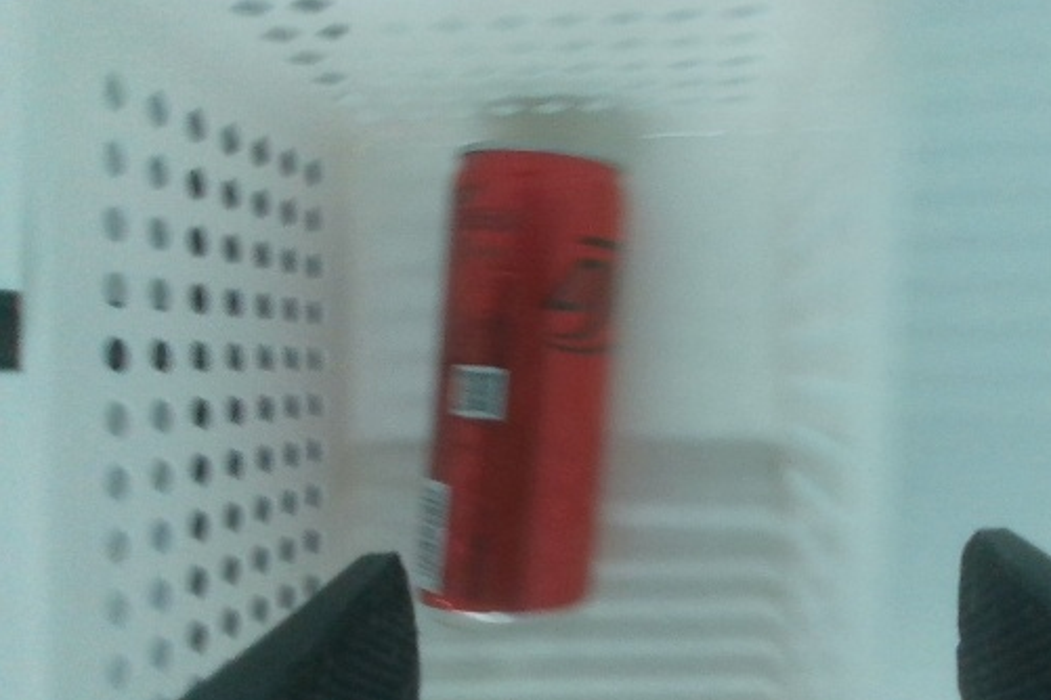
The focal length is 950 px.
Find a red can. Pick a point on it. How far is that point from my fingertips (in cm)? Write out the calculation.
Where the fingertips would meet: at (698, 617), depth ≈ 11.9 cm
Red can: at (521, 382), depth ≈ 26.1 cm
Ahead = object depth - fingertip depth = 26.1 - 11.9 = 14.2 cm
Right of the fingertips ≈ -4.4 cm
Down from the fingertips ≈ -2.8 cm
Straight-line distance = sqrt(ahead^2 + right^2 + down^2) = sqrt(14.2^2 + (-4.4)^2 + (-2.8)^2) = 15.1 cm
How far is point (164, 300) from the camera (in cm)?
23.9
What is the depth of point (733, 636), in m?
0.322
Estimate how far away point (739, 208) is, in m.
0.331
